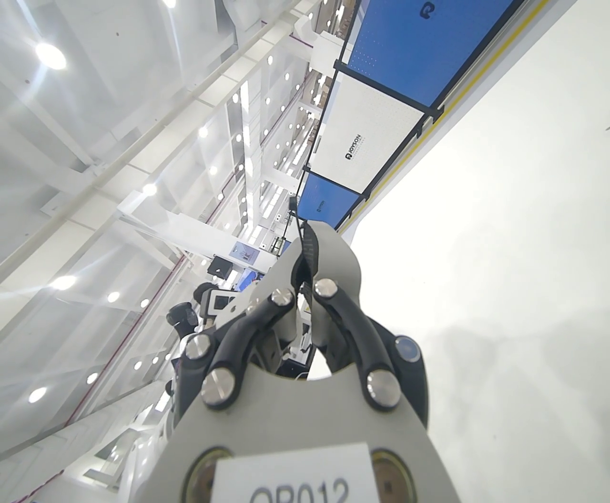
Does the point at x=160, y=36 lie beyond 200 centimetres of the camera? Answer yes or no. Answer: yes
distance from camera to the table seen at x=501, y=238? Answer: about 20.7 centimetres
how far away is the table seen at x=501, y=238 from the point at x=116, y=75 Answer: about 510.7 centimetres
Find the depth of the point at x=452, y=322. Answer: about 21.8 centimetres
